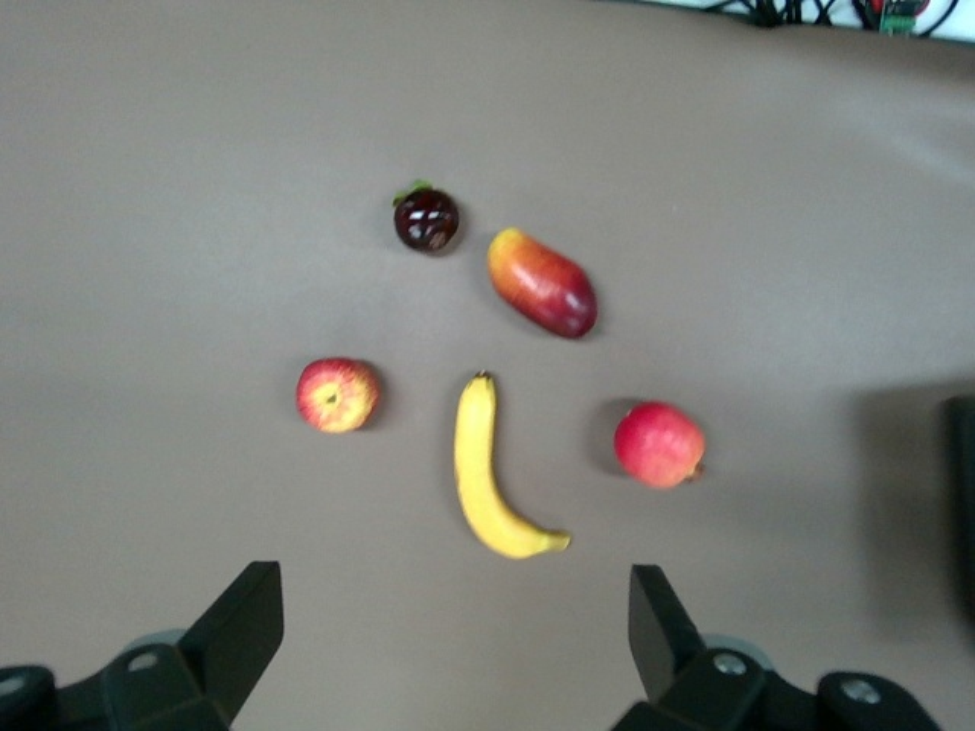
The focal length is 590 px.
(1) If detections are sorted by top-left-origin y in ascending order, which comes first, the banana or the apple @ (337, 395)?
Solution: The apple.
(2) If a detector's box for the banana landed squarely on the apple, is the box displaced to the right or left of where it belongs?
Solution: Left.
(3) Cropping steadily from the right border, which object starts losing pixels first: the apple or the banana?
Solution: The banana.
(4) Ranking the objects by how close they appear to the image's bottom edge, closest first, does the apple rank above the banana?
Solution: No.
